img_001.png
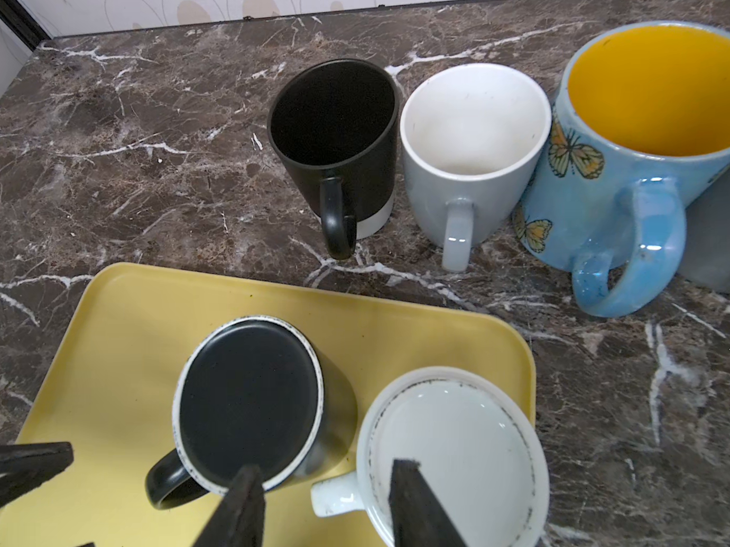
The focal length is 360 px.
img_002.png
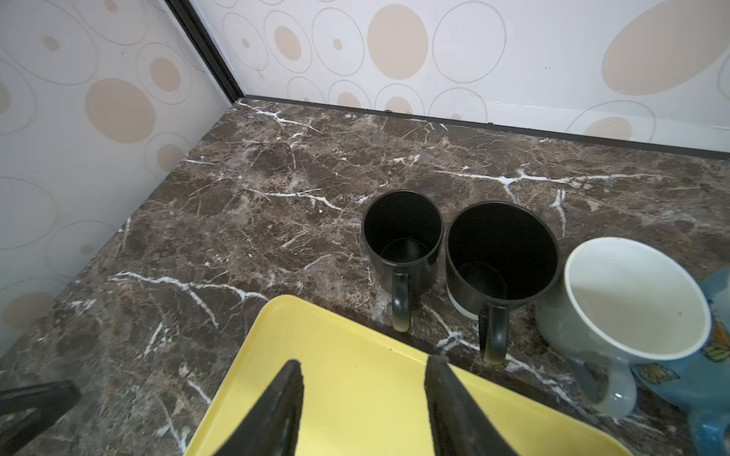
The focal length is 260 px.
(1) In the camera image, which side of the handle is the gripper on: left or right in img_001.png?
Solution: right
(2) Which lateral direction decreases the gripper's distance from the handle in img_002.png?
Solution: right
